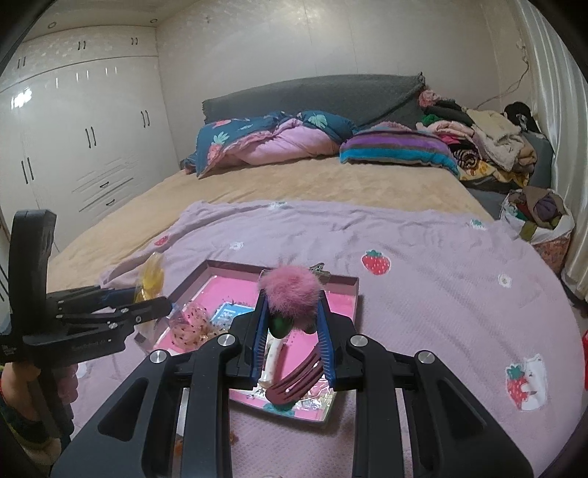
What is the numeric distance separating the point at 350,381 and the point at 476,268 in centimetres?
43.7

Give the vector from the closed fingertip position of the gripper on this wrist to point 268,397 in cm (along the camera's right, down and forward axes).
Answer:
(-2.9, 14.5, 8.7)

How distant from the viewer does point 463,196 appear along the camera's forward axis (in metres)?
0.624

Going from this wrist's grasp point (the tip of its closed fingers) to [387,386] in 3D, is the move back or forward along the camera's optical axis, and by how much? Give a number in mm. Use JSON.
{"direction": "back", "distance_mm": 77}

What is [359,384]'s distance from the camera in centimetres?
6.1

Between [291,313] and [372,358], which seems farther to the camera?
[291,313]

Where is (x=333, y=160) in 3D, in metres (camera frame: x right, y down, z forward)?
(0.228, -0.442, 1.168)

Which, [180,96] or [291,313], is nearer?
[291,313]

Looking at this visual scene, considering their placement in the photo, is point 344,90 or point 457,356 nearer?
point 457,356

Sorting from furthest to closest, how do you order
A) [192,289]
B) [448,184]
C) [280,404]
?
[448,184]
[192,289]
[280,404]

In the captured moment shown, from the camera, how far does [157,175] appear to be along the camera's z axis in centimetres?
236.6

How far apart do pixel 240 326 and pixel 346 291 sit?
0.963 feet

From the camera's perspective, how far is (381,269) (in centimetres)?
39.0

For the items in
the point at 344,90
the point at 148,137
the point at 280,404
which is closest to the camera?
the point at 280,404

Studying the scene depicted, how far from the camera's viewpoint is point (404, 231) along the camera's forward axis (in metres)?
0.486

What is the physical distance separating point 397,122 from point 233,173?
140.6 centimetres

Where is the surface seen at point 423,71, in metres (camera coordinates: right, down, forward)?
(1.176, -1.523, 1.330)

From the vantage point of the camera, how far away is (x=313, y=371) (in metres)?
0.244

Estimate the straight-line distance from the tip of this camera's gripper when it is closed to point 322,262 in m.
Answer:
0.311

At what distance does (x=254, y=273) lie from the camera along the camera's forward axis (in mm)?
414

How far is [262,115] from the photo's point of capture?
1.878 metres

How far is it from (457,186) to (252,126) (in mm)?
1143

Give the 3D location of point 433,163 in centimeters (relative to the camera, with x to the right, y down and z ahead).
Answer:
(69.5, -38.7, 90.8)

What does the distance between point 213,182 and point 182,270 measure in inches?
32.39

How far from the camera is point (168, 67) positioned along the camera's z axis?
190.2 centimetres

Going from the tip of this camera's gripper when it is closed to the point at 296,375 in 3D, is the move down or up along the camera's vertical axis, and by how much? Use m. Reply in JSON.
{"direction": "down", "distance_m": 0.130}

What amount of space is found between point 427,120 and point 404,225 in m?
1.390
